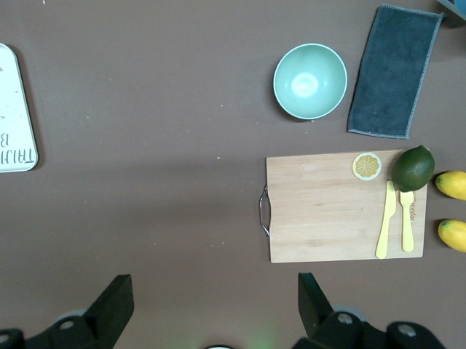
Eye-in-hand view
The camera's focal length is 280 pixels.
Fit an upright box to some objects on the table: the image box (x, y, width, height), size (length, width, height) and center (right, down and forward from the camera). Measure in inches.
- teal bowl: [273, 44, 74, 76], [5.3, 5.3, 1.3], [5.8, -7.0, 21.5] in

